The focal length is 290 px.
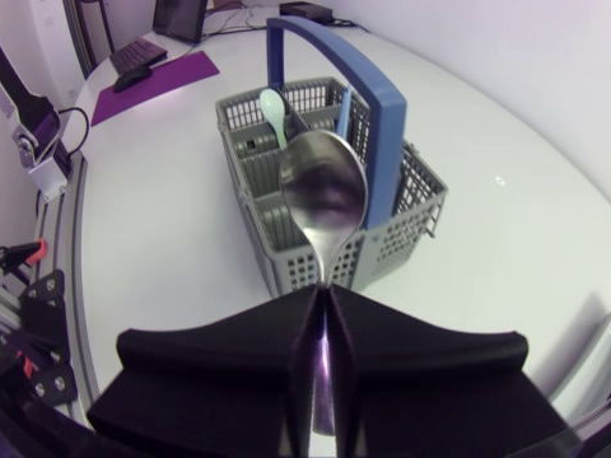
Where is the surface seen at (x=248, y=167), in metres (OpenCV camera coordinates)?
(-0.051, -0.055, 0.254)

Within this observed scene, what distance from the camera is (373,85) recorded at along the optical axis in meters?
0.129

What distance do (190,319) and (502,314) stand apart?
337mm

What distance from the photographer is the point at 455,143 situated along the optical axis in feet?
1.422

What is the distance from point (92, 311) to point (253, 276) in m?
0.215

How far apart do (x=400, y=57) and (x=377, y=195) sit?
27.88 inches

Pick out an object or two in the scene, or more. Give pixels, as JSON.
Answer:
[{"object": "basket", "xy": [413, 209]}, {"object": "spoon", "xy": [326, 191]}]

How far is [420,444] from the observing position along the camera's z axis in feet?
0.097

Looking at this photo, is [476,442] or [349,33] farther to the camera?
[349,33]

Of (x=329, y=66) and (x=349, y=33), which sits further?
(x=349, y=33)

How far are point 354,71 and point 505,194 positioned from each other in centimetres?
36.4

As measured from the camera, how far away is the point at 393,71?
0.603 meters

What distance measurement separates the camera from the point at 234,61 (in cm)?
65.7

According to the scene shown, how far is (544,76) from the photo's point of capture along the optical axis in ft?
1.309

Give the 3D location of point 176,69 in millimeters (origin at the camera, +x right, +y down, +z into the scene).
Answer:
(-368, -434, 658)

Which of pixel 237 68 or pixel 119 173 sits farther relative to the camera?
pixel 237 68

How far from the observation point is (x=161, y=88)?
0.588 m

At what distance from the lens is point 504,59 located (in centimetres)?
46.8
